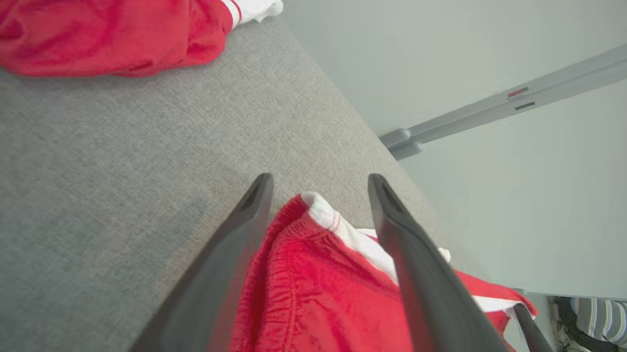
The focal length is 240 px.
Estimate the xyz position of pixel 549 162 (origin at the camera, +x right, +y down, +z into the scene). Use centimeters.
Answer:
(54.4, -1.5, 52.7)

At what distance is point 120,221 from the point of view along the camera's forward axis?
0.122m

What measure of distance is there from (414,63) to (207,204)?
1.630 feet

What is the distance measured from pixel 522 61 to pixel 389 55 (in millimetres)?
233

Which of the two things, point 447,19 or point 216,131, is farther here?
point 447,19

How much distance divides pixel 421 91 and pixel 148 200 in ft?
1.824

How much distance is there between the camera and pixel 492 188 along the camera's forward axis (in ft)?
2.128

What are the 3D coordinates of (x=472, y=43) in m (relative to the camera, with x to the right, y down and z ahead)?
(0.284, -0.223, 0.413)

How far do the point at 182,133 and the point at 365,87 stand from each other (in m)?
0.514

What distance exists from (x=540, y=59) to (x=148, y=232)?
1.920ft

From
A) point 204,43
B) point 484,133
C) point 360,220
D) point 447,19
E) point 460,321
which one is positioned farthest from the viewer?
point 484,133

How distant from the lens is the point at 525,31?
14.34 inches

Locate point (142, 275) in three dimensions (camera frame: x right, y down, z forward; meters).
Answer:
(-0.089, 0.056, 0.122)

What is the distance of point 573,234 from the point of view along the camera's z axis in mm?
634

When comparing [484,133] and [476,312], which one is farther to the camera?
[484,133]

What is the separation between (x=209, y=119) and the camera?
0.166 m

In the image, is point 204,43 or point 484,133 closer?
point 204,43

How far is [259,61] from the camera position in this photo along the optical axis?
211mm

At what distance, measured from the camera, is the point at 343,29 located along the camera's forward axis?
0.490 metres

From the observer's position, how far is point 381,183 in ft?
0.337

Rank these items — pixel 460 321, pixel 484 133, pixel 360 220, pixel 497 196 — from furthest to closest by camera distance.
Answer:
pixel 497 196 → pixel 484 133 → pixel 360 220 → pixel 460 321

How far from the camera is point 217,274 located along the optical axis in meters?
0.067

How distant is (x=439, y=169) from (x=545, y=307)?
227.0 centimetres
